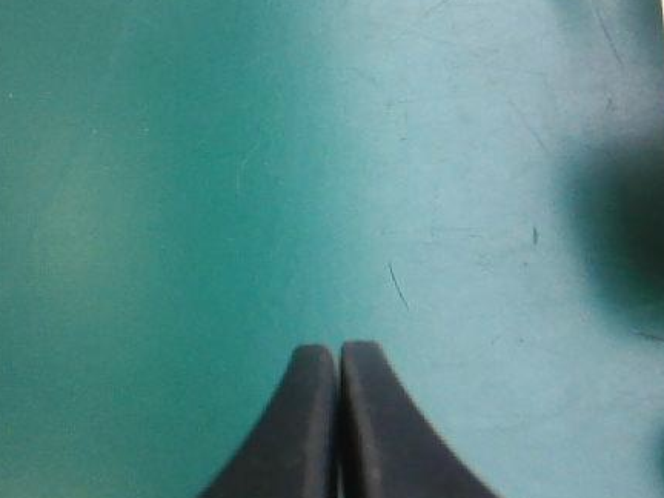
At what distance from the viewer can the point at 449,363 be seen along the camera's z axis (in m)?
0.260

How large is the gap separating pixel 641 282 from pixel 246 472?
0.223m

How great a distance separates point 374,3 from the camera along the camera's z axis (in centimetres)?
33.8

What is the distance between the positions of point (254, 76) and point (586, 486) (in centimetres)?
20.1

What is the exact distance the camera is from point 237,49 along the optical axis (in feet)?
1.074

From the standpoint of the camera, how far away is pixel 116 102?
0.316m

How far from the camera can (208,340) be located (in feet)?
0.874

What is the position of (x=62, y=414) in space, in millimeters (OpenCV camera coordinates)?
(-89, 54, 256)

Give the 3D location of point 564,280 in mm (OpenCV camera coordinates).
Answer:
(83, 11, 273)

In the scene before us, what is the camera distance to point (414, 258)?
0.913 ft

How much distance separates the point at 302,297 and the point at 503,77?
0.130 meters

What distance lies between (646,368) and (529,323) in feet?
0.129

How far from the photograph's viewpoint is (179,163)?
0.987 feet

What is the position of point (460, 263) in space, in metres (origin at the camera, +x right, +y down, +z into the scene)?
(0.047, 0.005, 0.277)

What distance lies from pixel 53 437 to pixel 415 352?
0.401 feet

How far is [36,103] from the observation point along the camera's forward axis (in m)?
0.316

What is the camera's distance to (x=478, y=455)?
246mm
